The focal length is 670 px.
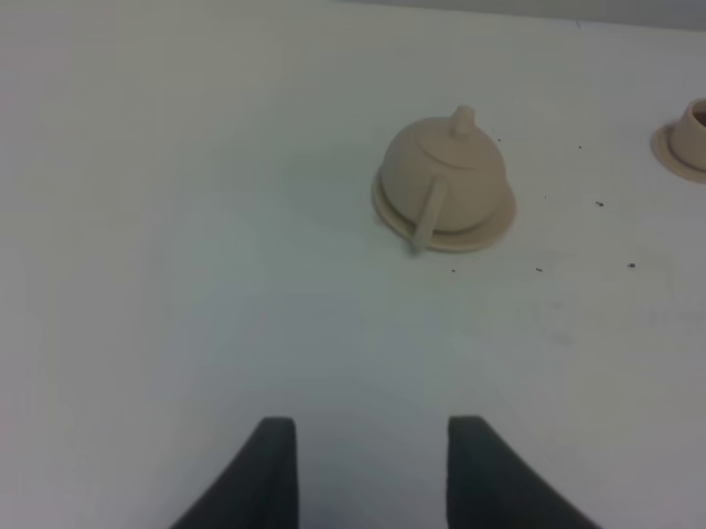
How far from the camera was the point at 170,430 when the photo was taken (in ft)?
1.093

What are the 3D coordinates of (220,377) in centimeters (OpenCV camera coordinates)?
(-7.3, 5.7, 35.4)

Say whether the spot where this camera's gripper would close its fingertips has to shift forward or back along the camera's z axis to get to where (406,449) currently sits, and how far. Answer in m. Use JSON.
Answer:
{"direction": "forward", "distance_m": 0.213}

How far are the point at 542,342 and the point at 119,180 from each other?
11.17 inches

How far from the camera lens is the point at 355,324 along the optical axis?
15.03 inches

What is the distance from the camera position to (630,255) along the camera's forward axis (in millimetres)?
435

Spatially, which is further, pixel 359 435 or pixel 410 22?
pixel 410 22

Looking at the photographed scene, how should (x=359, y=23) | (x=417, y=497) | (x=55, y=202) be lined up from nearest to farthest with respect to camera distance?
1. (x=417, y=497)
2. (x=55, y=202)
3. (x=359, y=23)

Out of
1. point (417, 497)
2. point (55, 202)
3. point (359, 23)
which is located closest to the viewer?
point (417, 497)

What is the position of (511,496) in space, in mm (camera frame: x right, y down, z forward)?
(20, 30, 90)

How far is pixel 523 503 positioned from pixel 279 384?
275 millimetres

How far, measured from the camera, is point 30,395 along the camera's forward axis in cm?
33.9

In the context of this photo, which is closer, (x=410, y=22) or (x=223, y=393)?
(x=223, y=393)

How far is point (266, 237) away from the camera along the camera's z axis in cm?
41.8

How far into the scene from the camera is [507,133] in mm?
505

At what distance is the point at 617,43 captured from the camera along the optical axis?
60.0 centimetres

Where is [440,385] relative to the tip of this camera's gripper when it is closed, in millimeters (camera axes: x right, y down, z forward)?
(41, 33, 238)

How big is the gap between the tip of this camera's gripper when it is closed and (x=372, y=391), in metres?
0.234

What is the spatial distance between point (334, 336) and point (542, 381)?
11.7 centimetres

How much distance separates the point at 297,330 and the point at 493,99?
10.66 inches

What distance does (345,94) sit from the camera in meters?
0.518

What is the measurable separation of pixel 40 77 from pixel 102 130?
0.252 feet

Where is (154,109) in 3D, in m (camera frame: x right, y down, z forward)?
(-0.146, -0.114, 0.483)

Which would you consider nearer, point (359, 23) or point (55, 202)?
point (55, 202)

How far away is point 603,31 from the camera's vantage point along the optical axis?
0.609 m

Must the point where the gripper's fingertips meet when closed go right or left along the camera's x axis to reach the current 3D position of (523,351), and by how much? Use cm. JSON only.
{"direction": "right", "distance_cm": 9.0}
